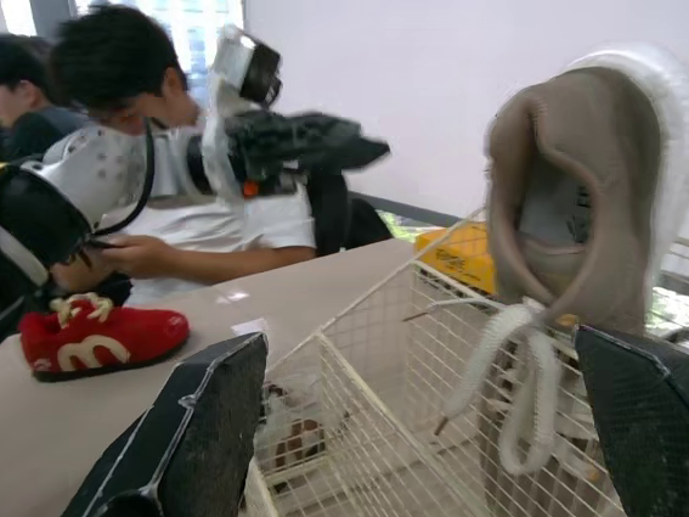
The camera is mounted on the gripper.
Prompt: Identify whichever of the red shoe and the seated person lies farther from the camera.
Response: The seated person

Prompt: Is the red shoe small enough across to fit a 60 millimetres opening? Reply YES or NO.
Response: NO

